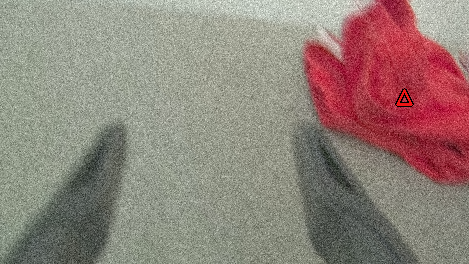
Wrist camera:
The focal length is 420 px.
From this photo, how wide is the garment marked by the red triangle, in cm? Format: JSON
{"estimate_cm": 14}
